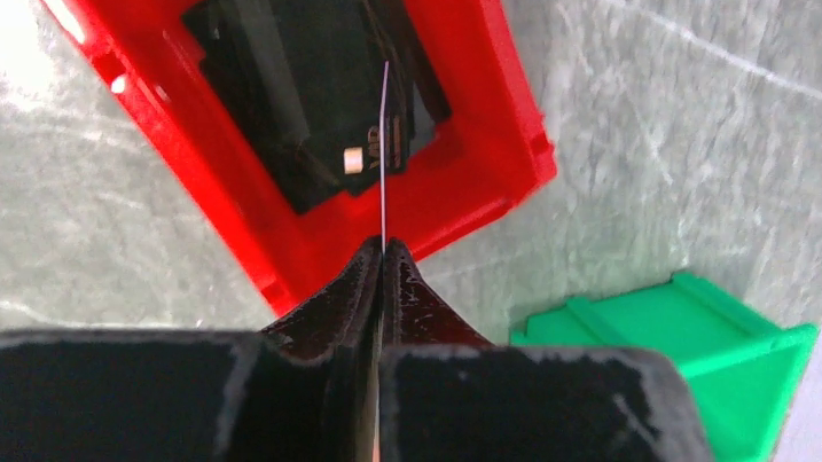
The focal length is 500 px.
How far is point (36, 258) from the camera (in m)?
0.222
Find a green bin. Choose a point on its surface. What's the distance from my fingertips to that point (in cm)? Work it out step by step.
Where the fingertips would meet: at (386, 248), depth ≈ 14.9 cm
Green bin: at (741, 358), depth ≈ 28.5 cm
Ahead = object depth - fingertip depth = 28.5 - 14.9 = 13.6 cm
Right of the fingertips ≈ 20.1 cm
Down from the fingertips ≈ 8.0 cm
Distance = √(ahead² + right² + down²) = √(13.6² + 20.1² + 8.0²) = 25.6 cm
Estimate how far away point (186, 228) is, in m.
0.238
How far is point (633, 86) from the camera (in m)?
0.287
